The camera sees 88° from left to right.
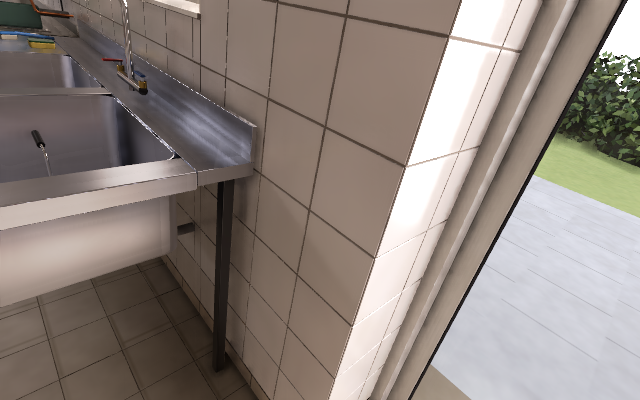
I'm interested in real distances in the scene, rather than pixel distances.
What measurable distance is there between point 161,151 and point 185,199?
434mm

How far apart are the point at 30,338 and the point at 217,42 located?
4.376 ft

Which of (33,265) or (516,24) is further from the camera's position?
(33,265)

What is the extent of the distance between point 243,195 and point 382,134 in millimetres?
533

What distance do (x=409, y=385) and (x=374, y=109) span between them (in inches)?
40.17

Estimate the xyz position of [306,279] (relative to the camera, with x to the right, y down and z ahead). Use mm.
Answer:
(-34, 201, 840)

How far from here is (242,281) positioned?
3.656ft

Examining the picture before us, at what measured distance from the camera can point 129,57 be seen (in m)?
1.187

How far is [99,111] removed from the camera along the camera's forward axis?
1.173 meters

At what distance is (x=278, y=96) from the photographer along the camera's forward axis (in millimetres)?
758

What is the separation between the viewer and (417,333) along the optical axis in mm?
1079

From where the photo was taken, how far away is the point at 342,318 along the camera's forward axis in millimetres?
770

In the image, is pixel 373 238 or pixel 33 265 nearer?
pixel 373 238

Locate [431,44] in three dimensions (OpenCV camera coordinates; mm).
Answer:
(161, -225, 479)

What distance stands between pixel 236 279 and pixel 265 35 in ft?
2.547

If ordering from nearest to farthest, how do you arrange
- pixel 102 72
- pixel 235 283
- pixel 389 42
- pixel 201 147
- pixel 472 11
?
pixel 472 11, pixel 389 42, pixel 201 147, pixel 235 283, pixel 102 72

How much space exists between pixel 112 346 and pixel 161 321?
0.193 metres

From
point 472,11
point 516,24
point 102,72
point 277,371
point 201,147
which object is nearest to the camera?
point 472,11

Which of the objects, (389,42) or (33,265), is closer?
(389,42)

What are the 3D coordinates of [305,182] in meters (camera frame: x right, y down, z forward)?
(-0.033, -0.040, 0.757)

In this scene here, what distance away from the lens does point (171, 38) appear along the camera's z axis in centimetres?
109.3

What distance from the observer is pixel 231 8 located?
81.4 centimetres

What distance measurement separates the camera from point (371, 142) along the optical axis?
1.957ft
